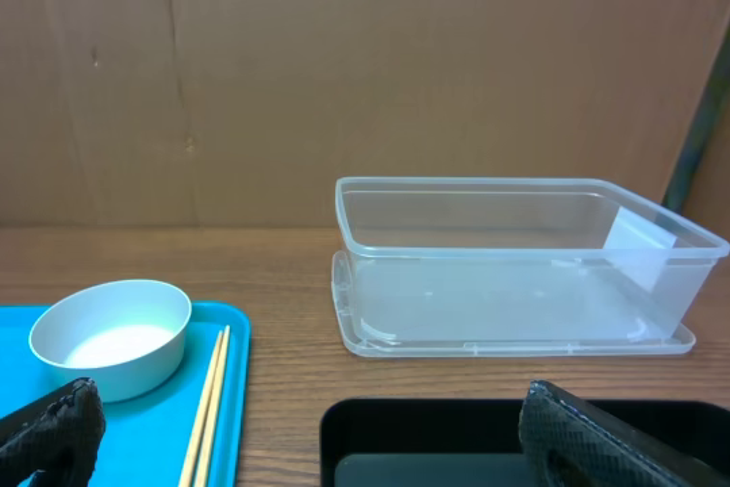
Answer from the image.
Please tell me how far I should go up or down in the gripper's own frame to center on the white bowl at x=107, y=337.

17.1 cm down

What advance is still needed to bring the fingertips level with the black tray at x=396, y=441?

around 13.6 cm

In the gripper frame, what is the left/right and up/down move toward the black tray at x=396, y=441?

5.6 cm to the right and 16.8 cm down

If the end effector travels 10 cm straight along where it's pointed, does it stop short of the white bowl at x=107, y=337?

yes

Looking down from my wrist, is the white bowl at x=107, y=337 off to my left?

yes

